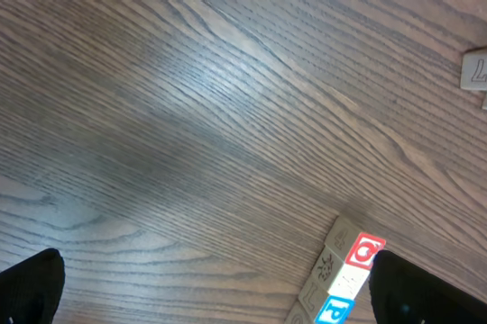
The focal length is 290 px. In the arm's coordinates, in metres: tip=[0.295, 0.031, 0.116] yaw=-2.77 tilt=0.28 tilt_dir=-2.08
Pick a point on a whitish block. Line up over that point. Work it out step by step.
Whitish block: pixel (347, 281)
Where the gripper would land: (174, 161)
Offset right in the picture ≈ 0.140 m
Offset up in the picture ≈ -0.104 m
Picture right, in the arm's axes = (cos(yaw), sin(yaw)) = (cos(-2.77), sin(-2.77)) = (-0.932, -0.363)
Picture up, in the arm's axes = (-sin(yaw), cos(yaw)) = (0.363, -0.932)
Move = offset right · picture right + offset up · picture up = 0.140 · (-0.932, -0.363) + (-0.104) · (0.363, -0.932) = (-0.168, 0.046) m
Goal = tip + move = (0.295, 0.031) + (-0.168, 0.046) = (0.127, 0.077) m
Length of the move = √((-0.168)² + 0.046²) = 0.174 m
Lined up before the move (within 0.02 m)? 0.174 ≥ 0.02, so no
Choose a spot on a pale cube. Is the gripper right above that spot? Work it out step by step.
Pale cube: pixel (482, 69)
Where the gripper would land: (174, 161)
Offset right in the picture ≈ 0.242 m
Offset up in the picture ≈ 0.069 m
Picture right, in the arm's axes = (cos(yaw), sin(yaw)) = (cos(-2.77), sin(-2.77)) = (-0.932, -0.363)
Picture up, in the arm's axes = (-sin(yaw), cos(yaw)) = (0.363, -0.932)
Move = offset right · picture right + offset up · picture up = 0.242 · (-0.932, -0.363) + 0.069 · (0.363, -0.932) = (-0.200, -0.152) m
Goal = tip + move = (0.295, 0.031) + (-0.200, -0.152) = (0.095, -0.121) m
Length of the move = √((-0.200)² + (-0.152)²) = 0.251 m
Lined up (within 0.02 m)? 0.251 ≥ 0.02, so no
